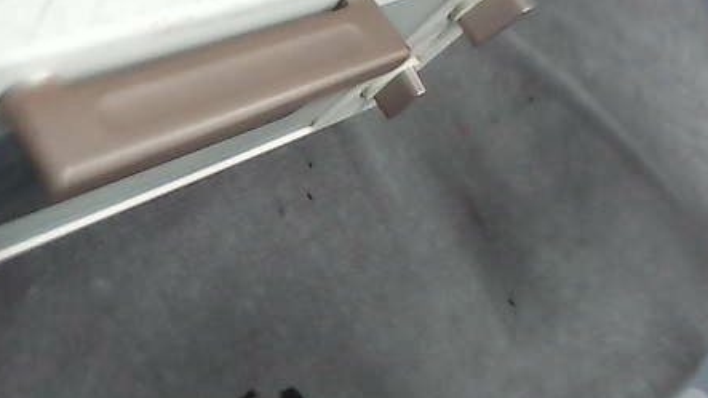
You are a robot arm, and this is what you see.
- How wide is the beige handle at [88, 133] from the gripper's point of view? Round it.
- 3 cm
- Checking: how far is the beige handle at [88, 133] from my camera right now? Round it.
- 18 cm
